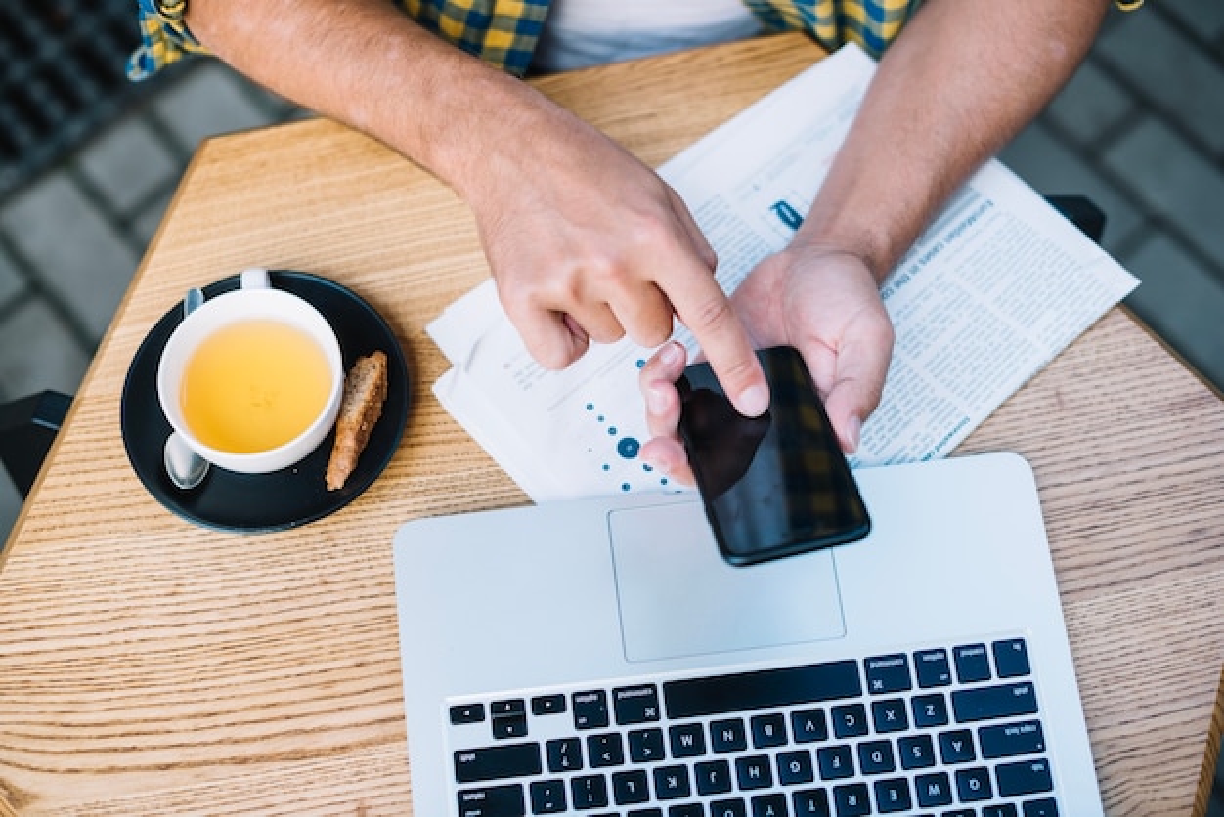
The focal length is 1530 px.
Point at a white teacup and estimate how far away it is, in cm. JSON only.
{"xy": [253, 378], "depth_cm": 74.2}
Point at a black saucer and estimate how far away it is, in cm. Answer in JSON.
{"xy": [278, 485], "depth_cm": 74.6}
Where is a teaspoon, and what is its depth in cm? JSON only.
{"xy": [176, 446], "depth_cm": 74.8}
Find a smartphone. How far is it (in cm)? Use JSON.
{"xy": [769, 466], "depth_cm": 70.4}
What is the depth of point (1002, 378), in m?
0.773
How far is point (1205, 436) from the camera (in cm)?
76.6
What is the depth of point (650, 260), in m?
0.715
